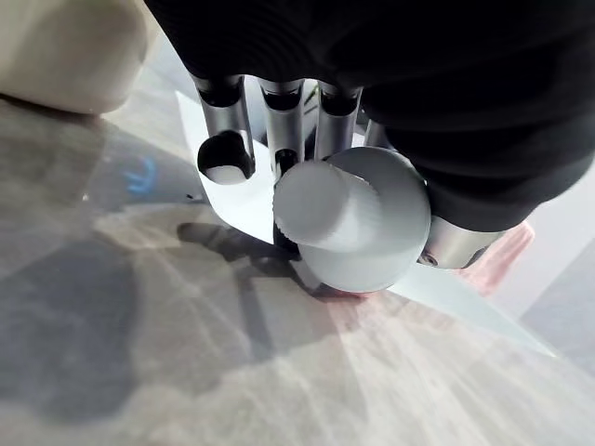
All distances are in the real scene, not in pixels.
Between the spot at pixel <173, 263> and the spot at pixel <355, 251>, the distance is 4.1 centimetres.
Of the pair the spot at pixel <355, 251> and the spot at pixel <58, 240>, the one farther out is the spot at pixel <355, 251>.
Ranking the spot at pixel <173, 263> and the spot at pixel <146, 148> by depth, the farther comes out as the spot at pixel <146, 148>.
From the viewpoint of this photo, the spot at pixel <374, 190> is 6.8 centimetres away.
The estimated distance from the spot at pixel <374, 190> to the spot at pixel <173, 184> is 6.6 centimetres.
